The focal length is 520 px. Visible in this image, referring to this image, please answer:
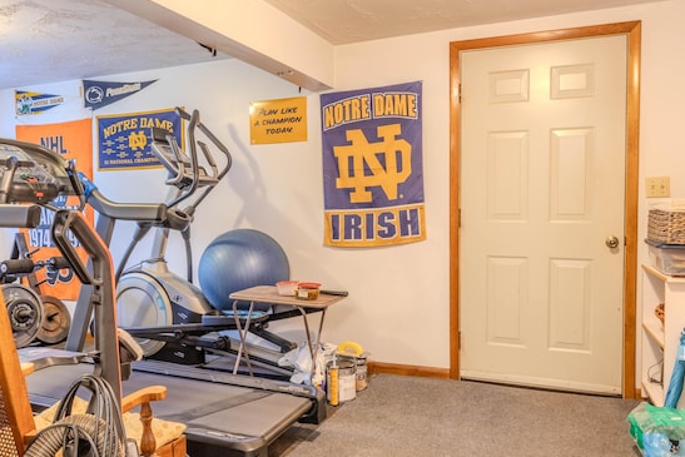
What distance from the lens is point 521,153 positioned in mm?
3231

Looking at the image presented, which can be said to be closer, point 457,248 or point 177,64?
point 457,248

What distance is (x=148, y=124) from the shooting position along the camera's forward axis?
4.29m

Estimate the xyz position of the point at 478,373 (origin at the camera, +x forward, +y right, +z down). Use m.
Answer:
(3.42, 0.90, 0.95)

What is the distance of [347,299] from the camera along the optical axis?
371 cm

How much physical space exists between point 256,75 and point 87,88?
1712 mm

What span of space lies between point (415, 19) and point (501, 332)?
2.04 m

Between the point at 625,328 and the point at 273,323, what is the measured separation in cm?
234

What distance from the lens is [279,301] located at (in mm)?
2940

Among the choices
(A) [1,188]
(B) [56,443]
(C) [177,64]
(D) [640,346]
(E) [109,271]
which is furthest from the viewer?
(C) [177,64]

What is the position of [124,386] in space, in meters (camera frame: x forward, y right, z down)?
(2.93, -1.23, 0.89)

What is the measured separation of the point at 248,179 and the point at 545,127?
214cm

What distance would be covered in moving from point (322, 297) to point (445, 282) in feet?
2.88

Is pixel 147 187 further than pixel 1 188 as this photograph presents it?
Yes

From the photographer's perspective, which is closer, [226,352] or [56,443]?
[56,443]

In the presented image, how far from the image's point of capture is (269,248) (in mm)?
3497

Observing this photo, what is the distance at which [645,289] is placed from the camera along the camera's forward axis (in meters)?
2.99

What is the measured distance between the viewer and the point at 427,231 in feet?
11.4

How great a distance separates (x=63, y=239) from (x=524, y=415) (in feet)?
8.14

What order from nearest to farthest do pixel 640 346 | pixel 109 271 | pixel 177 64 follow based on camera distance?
1. pixel 109 271
2. pixel 640 346
3. pixel 177 64

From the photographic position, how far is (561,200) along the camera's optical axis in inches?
125

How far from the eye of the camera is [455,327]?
134 inches

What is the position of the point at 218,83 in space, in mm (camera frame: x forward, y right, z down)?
(4019, -966, -1132)
